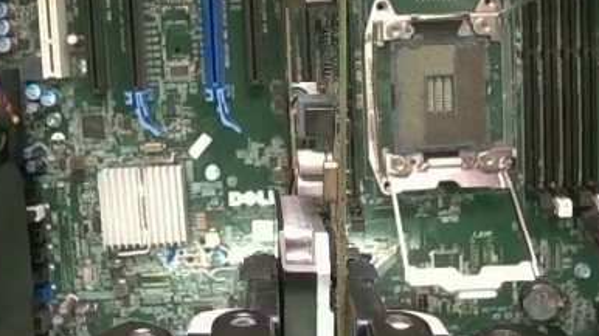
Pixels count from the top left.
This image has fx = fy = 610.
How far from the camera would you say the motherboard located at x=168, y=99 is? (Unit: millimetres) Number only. 320
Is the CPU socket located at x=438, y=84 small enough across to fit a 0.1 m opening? yes
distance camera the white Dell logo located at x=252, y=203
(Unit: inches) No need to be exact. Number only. 13
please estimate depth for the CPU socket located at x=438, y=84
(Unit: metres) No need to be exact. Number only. 0.32
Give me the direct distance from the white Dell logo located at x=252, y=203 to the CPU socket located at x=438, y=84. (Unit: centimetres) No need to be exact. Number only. 12
